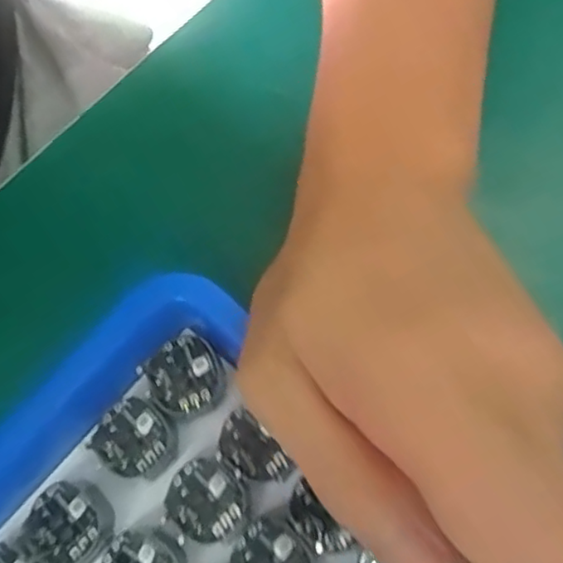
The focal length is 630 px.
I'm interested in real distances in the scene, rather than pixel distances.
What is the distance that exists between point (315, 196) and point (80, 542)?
5.37 inches

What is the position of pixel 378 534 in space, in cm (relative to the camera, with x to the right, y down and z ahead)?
(2.2, 5.7, 14.2)

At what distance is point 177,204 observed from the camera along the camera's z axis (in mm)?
288

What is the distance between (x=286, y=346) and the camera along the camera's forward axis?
0.501 ft

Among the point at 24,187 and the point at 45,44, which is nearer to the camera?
the point at 24,187

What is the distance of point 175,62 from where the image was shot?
0.29 m

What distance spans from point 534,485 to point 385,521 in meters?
0.04

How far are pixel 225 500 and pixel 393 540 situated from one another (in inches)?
3.25

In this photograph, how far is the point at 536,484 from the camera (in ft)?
0.37

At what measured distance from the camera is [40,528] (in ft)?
0.69

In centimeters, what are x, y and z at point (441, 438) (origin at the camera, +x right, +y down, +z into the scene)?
(3.2, 3.1, 12.5)

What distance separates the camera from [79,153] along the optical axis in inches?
11.45

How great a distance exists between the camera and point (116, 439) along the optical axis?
216 millimetres

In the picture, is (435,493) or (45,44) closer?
(435,493)

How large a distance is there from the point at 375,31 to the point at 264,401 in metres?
0.13

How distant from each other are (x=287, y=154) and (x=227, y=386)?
0.356 feet

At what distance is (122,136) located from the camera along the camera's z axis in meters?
0.29

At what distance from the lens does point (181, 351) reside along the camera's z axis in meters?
0.22

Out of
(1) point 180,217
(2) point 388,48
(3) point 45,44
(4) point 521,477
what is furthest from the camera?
(3) point 45,44

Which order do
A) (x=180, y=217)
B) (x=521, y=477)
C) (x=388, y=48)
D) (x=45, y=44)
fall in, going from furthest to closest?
(x=45, y=44) > (x=180, y=217) > (x=388, y=48) > (x=521, y=477)

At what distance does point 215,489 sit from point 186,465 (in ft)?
0.04

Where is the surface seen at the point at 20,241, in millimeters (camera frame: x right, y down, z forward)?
(-118, -18, 285)

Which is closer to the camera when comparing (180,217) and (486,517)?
(486,517)
